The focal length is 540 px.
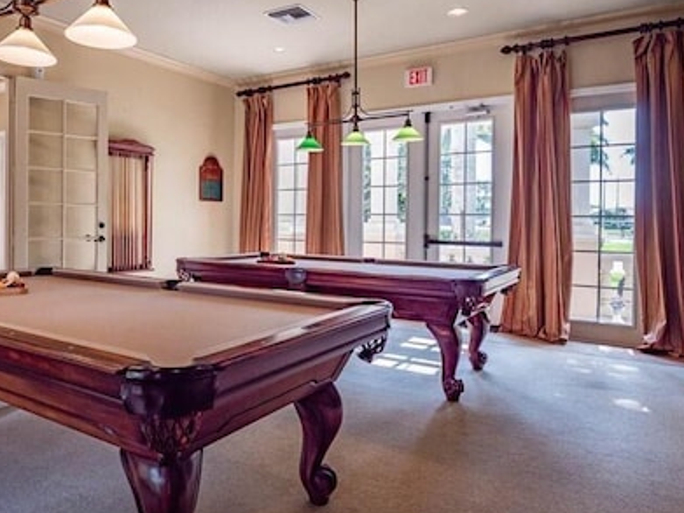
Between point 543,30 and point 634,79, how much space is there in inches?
33.8

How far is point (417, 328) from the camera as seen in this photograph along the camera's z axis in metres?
5.40

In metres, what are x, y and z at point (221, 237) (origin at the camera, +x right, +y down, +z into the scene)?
(-1.52, -0.24, 6.52)

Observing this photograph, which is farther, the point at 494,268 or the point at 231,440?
the point at 494,268

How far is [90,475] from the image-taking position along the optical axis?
2.11 meters

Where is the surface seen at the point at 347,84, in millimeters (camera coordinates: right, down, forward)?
(32, -1881, 5856)

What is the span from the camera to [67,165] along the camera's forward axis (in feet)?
14.3

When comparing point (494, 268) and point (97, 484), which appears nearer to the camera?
point (97, 484)

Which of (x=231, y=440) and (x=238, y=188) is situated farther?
(x=238, y=188)

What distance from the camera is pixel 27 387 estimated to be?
1.41 meters

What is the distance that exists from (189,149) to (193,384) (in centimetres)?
527

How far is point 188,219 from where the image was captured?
6.03 meters

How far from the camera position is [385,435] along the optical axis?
2.75m

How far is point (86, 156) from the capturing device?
4531 mm

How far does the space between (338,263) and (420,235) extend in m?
1.79

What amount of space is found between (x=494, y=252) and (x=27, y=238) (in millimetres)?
4194

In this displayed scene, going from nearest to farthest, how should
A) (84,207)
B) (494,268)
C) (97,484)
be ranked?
(97,484), (494,268), (84,207)

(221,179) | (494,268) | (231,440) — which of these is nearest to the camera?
(231,440)

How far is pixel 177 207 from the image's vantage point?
5.88 meters

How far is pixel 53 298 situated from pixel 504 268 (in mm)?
2748

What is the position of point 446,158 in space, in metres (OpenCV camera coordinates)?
(1.02, -1.00, 5.58)

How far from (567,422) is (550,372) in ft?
3.22

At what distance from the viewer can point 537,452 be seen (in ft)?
8.73
